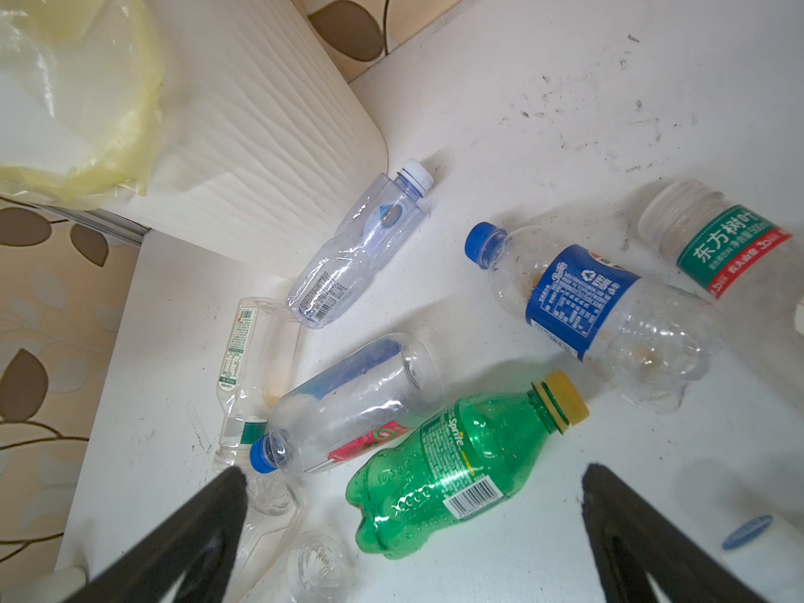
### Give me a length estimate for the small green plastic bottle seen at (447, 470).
Lengthwise, the small green plastic bottle seen at (447, 470) comes in at around 15.6 cm.

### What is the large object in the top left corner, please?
A white ribbed bin with a plastic liner

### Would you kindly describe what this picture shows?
Several empty plastic bottles, including a green Sprite bottle, lie on a white surface beside a white lined bin, with dark gripper fingers at the bottom edge.

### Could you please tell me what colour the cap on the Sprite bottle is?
Yellow-orange

